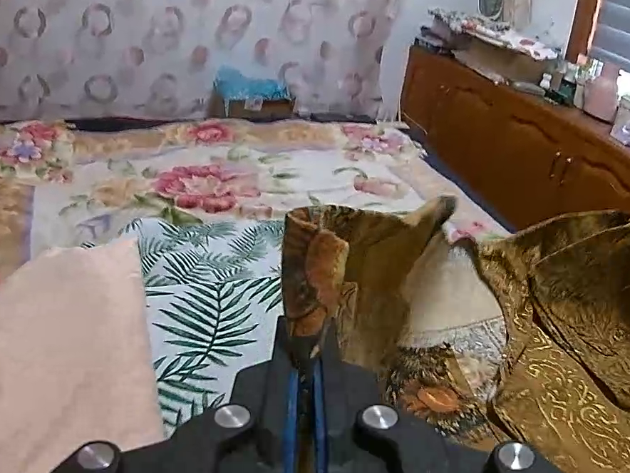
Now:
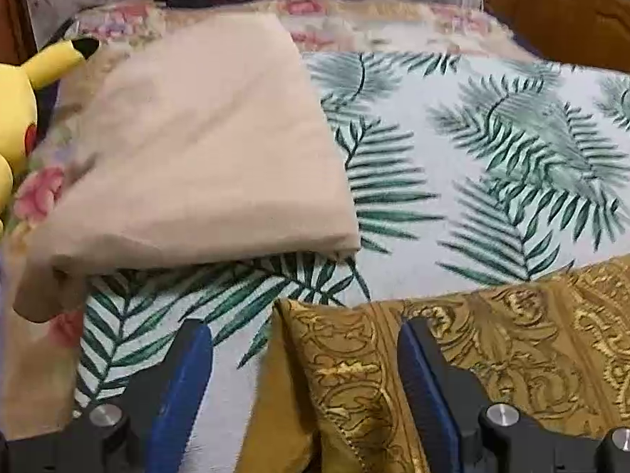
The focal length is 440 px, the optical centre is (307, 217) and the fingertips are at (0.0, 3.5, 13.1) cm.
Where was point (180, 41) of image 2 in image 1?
[26, 300]
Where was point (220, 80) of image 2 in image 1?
[66, 373]
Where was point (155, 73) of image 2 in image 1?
[3, 351]
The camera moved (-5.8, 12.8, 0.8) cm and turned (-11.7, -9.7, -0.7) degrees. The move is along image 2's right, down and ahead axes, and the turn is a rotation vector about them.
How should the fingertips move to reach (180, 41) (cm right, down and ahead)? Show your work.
Same point in image 1: (26, 300)
Lens distortion: too large to triangulate
Depth by eye ~ 30.7 cm
Right of the camera ~ -9.7 cm
Down from the camera ~ -13.5 cm
From the fingertips = (right, down, depth) - fingertips = (-9.7, -13.5, 30.7) - (0.0, 3.5, 13.1) = (-9.7, -17.0, 17.6) cm
Would the fingertips close on that exact spot? no
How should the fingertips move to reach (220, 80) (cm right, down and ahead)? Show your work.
Same point in image 1: (66, 373)
Lens distortion: too large to triangulate
Depth by eye ~ 25.8 cm
Right of the camera ~ -5.4 cm
Down from the camera ~ -8.5 cm
From the fingertips = (right, down, depth) - fingertips = (-5.4, -8.5, 25.8) - (0.0, 3.5, 13.1) = (-5.4, -12.0, 12.7) cm
Would the fingertips close on that exact spot? no
